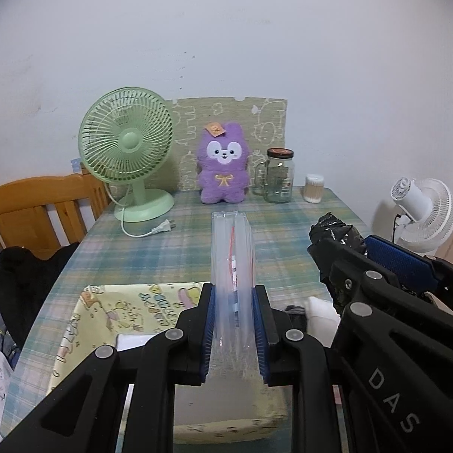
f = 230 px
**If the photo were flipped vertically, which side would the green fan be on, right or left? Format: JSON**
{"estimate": "left"}

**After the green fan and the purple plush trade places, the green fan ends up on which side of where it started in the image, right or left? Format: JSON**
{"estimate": "right"}

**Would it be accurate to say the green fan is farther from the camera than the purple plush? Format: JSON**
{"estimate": "no"}

